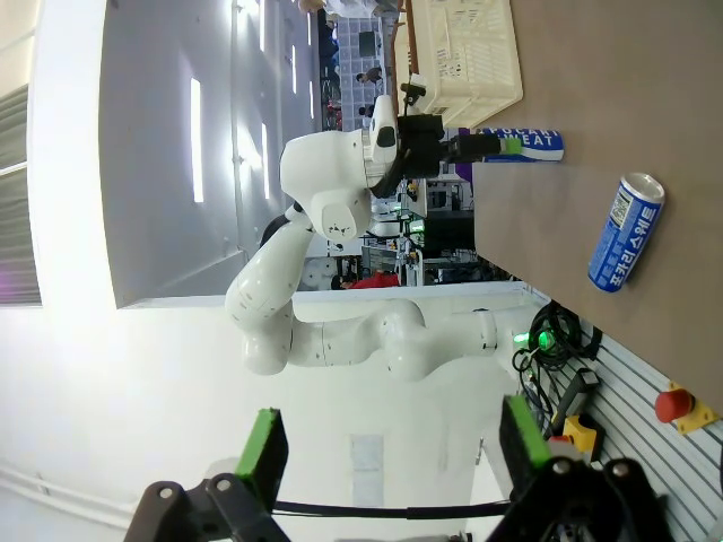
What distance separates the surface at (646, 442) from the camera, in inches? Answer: Roughly 19.5 in from the viewpoint.
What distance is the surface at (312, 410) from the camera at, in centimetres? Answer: 188.9 cm from the camera.
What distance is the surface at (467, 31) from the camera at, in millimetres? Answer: The camera is 628 mm from the surface at (467, 31).
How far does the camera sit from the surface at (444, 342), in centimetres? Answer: 93.4 cm.
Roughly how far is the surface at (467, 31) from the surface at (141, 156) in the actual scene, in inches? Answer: About 84.6 in.
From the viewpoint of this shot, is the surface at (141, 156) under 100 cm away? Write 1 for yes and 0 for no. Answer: 0
